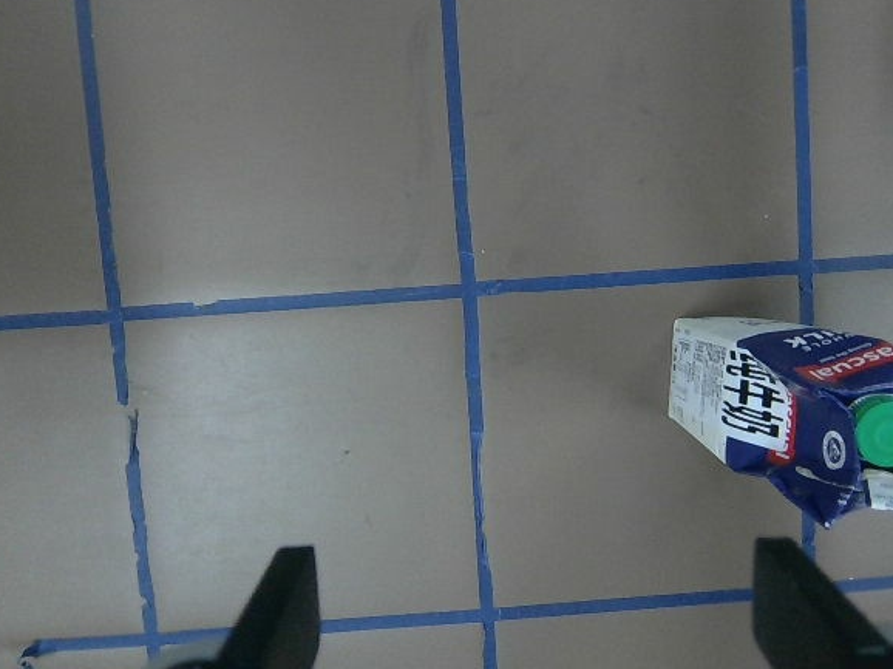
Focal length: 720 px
(1) What's the distance from my viewpoint to the blue-and-white milk carton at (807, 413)? No need to be exact.
Solution: roughly 14 inches
(2) Tell me if the blue-and-white milk carton is further right than the fingers. Write 1 for yes and 0 for no.
Solution: 1
